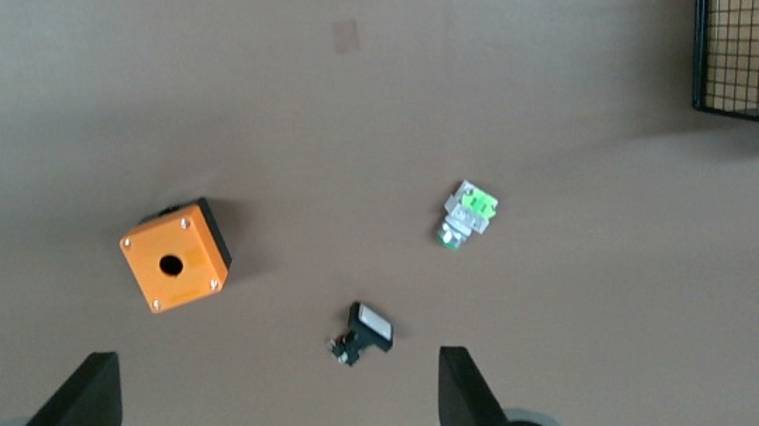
Relative to the hand, does the orange box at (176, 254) fall on the left or right?
left
How far past the fingertips, in the pointing direction, is the orange box, in centimeters? Digits only.
32.2
